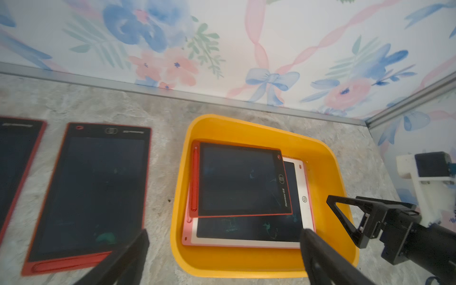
How far is the red tablet at (239, 184) from the end effector fingertips (mm)?
approximately 249 mm
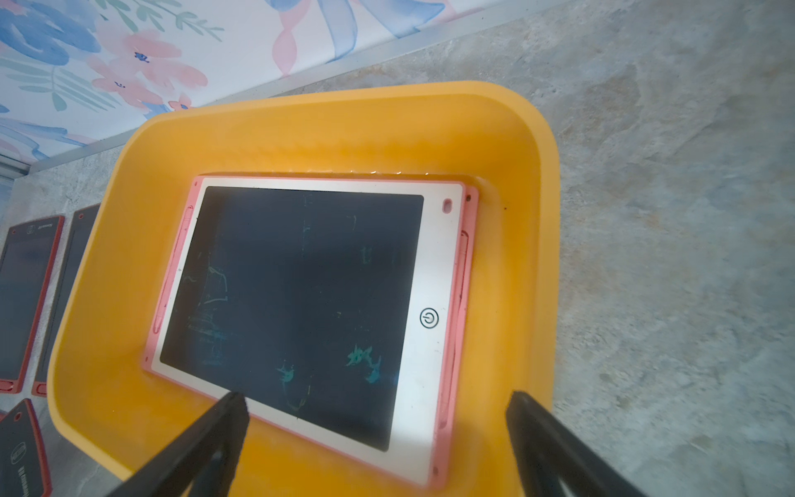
How far is the tablet at (313, 302) from the end effector fingertips (mm)?
approximately 134 mm
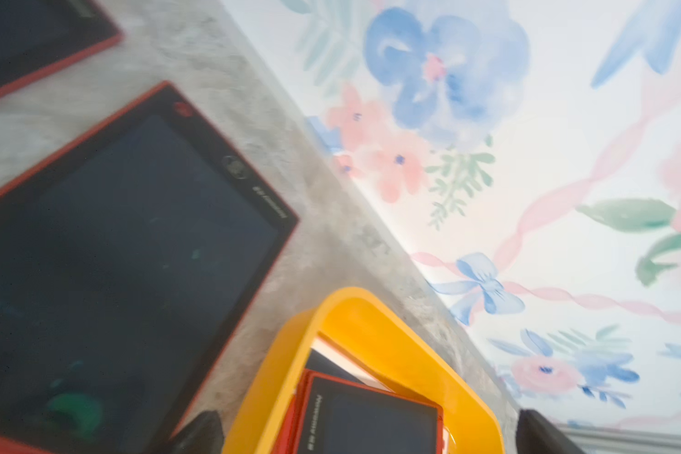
How far is the writing tablet at (20, 22) from the end effector fingertips (mm)?
approximately 272 mm
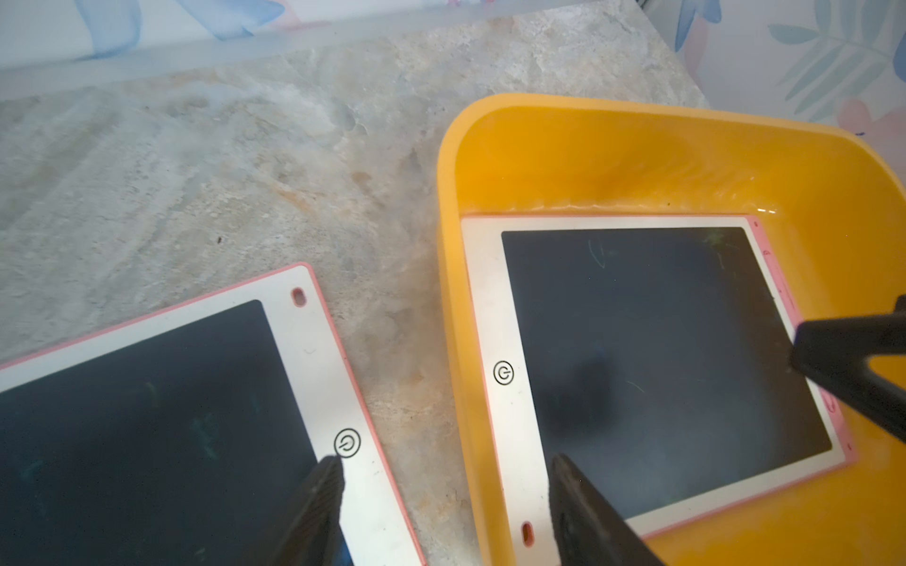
How far is the tablet at (637, 319) from the end effector fingertips (mm)?
approximately 185 mm
